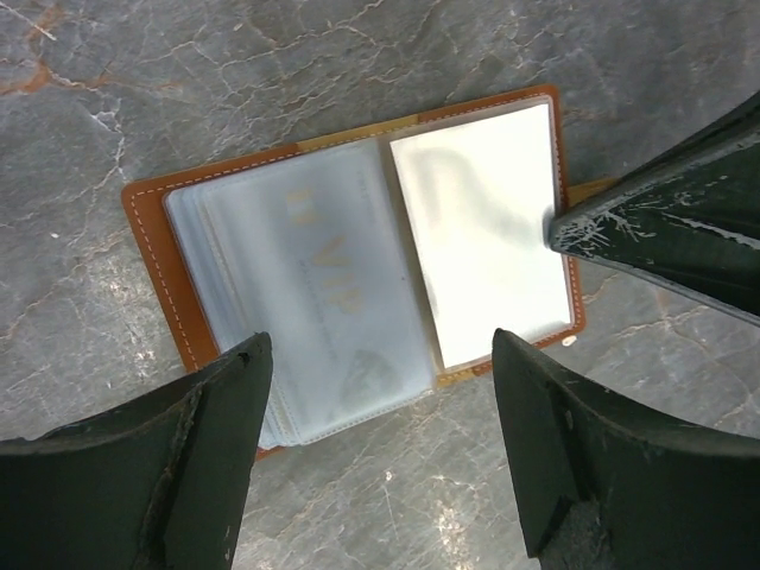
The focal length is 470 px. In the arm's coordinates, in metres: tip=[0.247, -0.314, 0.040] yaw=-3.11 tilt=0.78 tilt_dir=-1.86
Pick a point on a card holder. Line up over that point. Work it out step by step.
Card holder: at (198, 333)
Going straight down, the gripper lands at: (365, 333)
Error right in the picture ≈ -0.056 m
Error up in the picture ≈ 0.003 m
Picture right, in the arm's axes = (cos(yaw), sin(yaw)) = (cos(-3.11), sin(-3.11)) = (-1.000, -0.032)
Picture up, in the arm's axes = (-sin(yaw), cos(yaw)) = (0.032, -1.000)
Move = error right × picture right + error up × picture up = -0.056 × (-1.000, -0.032) + 0.003 × (0.032, -1.000) = (0.056, -0.001) m
Target = tip + move = (0.247, -0.314) + (0.056, -0.001) = (0.303, -0.315) m
Length of the move = √(0.056² + (-0.001)²) = 0.056 m
Lined up to begin with (within 0.02 m)? 0.056 ≥ 0.02, so no
